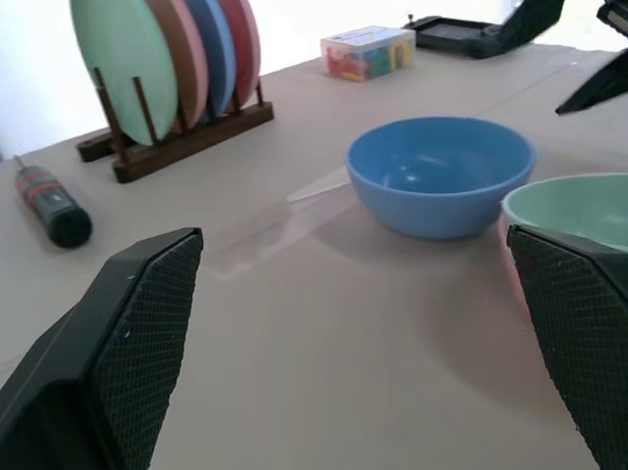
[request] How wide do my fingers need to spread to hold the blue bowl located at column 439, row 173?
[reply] 11.6 cm or so.
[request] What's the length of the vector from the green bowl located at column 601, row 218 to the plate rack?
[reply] approx 41.9 cm
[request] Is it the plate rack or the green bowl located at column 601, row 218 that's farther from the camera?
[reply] The plate rack is the farther one.
